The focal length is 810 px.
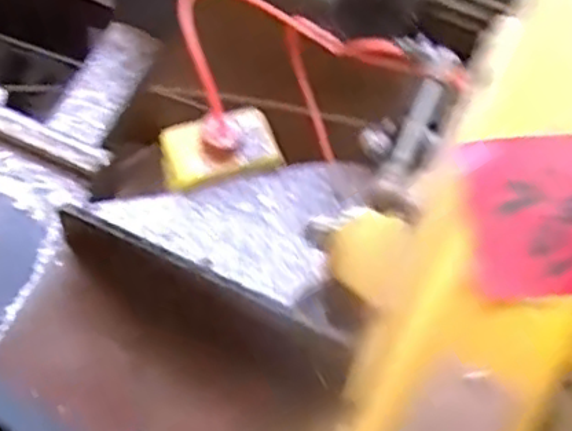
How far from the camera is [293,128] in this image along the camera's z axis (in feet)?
3.91

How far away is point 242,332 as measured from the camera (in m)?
0.68

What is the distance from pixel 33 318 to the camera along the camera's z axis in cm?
67.3

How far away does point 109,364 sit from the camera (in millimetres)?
664

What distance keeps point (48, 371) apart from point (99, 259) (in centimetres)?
10.0

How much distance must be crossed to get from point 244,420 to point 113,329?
130mm

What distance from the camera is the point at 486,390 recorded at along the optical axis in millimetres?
271

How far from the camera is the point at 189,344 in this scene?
676 millimetres

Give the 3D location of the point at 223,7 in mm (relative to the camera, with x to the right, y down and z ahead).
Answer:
(-58, -192, 735)

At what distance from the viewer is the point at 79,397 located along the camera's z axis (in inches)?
25.57

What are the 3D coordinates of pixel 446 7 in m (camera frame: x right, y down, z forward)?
(0.114, -0.149, 0.582)

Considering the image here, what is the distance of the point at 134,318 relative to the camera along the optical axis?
68.1cm

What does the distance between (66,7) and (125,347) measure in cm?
105.5

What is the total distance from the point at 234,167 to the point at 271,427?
0.23 m

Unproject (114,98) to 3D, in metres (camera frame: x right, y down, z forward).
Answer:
(-0.175, -0.119, 0.810)

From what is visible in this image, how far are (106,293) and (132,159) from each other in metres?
0.71

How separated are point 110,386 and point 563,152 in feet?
1.54

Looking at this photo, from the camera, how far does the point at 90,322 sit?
26.66 inches
